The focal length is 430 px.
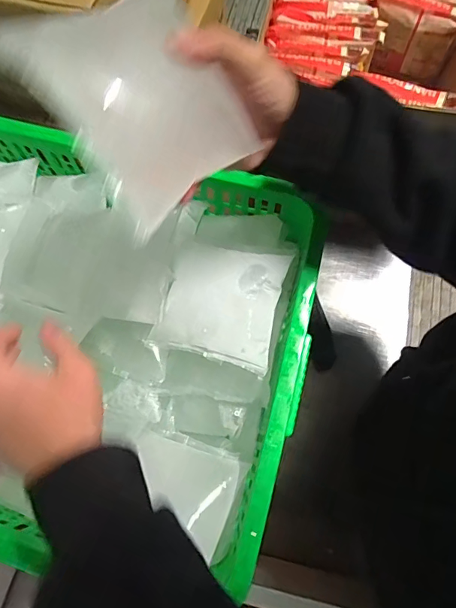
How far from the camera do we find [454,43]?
0.720 m

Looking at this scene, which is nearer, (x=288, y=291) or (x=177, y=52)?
(x=177, y=52)

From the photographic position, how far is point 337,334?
732 millimetres

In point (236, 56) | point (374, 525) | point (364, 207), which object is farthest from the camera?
point (374, 525)

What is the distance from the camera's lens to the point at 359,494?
68.1cm

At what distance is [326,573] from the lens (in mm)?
645

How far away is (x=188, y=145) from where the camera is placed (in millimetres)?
268

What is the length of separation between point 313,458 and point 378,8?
2.510ft

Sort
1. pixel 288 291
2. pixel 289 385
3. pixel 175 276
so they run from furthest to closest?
1. pixel 288 291
2. pixel 175 276
3. pixel 289 385

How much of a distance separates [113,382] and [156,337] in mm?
79

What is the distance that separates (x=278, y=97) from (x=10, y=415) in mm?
277

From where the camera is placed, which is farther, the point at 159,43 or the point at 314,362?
the point at 314,362

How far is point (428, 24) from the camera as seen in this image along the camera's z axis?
693 mm

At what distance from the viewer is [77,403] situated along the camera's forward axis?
310mm

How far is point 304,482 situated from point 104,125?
627 mm

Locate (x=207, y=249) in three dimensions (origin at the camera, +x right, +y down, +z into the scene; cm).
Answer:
(-2.3, -6.1, 47.3)

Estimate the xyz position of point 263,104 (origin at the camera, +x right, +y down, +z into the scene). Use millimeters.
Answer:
(24, -134, 277)

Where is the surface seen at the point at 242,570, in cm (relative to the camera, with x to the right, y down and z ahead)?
(1.1, 21.2, 35.8)

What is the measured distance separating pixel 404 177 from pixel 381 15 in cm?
57.0

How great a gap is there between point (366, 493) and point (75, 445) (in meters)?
0.534

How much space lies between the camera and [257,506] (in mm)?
375

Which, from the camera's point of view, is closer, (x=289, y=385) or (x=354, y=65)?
(x=289, y=385)

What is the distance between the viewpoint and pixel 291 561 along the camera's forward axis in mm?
652
